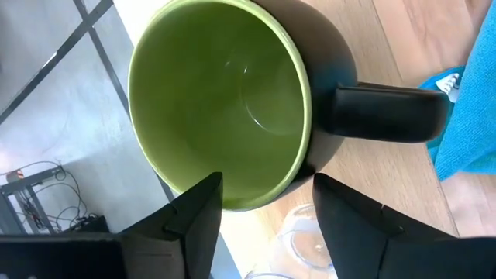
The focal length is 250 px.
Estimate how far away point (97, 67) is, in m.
1.66
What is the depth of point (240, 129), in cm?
15.6
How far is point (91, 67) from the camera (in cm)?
168.5
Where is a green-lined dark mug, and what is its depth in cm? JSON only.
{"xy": [250, 100], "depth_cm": 15.8}
